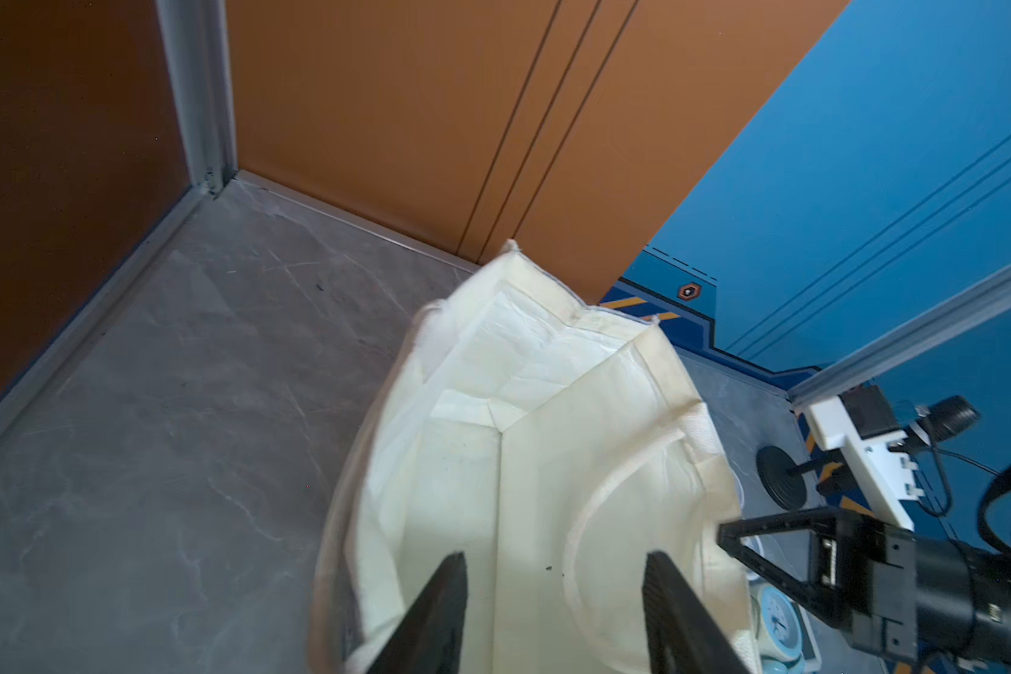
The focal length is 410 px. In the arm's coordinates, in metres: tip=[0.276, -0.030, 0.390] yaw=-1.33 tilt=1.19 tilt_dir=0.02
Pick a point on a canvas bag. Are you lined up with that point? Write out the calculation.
Canvas bag: at (536, 453)
Where the gripper would land if lowered straight down: (353, 655)
Offset right in the picture ≈ 0.129 m
Offset up in the picture ≈ 0.170 m
Picture right, in the arm's axes = (cos(yaw), sin(yaw)) = (cos(-1.33), sin(-1.33)) = (0.238, -0.971)
Picture up, in the arm's axes = (-sin(yaw), cos(yaw)) = (0.971, 0.238)
Move = offset right * picture right + offset up * picture up = 0.129 * (0.238, -0.971) + 0.170 * (0.971, 0.238) = (0.196, -0.085) m
Goal = tip + move = (0.276, -0.030) + (0.196, -0.085) = (0.472, -0.115) m
Distance to move = sqrt(0.196^2 + (-0.085)^2) = 0.214 m
Lined up (within 0.02 m)? 0.214 >= 0.02, so no
